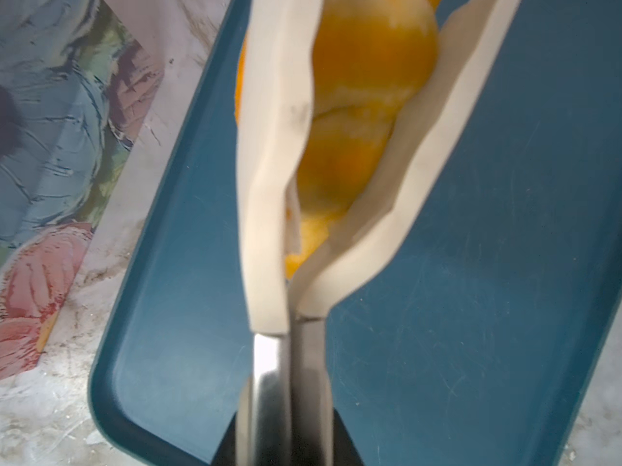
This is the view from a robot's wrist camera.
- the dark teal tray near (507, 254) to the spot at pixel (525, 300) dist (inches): 1
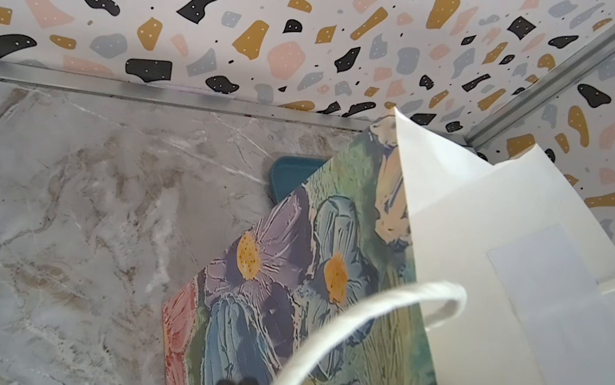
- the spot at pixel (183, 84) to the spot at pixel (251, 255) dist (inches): 13
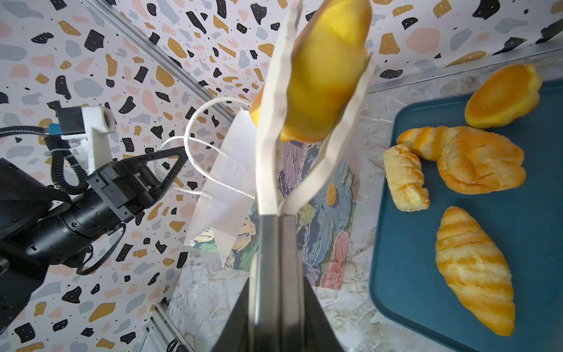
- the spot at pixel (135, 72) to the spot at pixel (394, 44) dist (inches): 29
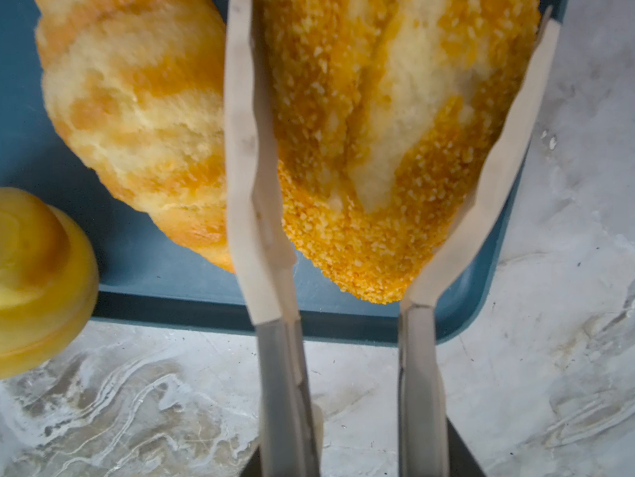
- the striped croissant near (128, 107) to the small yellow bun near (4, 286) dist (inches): 3
